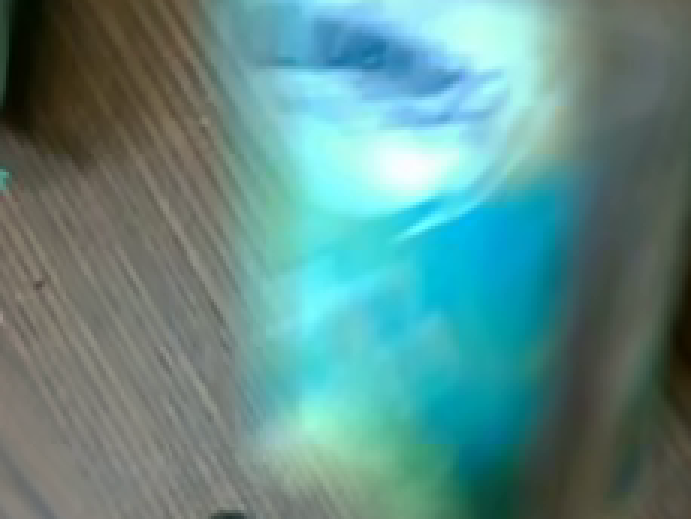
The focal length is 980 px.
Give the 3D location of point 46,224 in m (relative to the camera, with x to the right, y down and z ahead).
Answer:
(-0.056, -0.007, 0.194)

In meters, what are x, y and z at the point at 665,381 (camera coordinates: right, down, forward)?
(0.048, 0.018, 0.143)

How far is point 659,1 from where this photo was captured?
126 mm

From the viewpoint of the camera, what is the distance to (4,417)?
20.7cm

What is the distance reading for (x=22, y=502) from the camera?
0.208 meters

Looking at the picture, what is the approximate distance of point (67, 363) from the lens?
0.645 feet

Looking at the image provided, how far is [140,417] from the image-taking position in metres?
0.190

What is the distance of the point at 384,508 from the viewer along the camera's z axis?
0.554 ft

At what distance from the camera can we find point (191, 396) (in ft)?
0.603

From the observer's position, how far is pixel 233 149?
171 mm

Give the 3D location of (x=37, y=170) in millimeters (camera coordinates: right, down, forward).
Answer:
(-58, -17, 192)

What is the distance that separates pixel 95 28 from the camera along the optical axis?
7.12 inches
